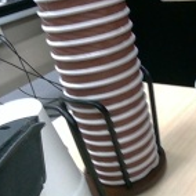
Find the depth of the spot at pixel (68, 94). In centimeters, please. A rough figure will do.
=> 33cm
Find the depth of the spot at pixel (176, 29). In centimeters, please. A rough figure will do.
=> 82cm
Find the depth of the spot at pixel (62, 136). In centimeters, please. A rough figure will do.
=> 52cm
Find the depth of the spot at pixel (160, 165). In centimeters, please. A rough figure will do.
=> 36cm
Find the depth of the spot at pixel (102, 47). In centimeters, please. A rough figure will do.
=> 28cm
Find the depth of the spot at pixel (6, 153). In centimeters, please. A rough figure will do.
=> 8cm
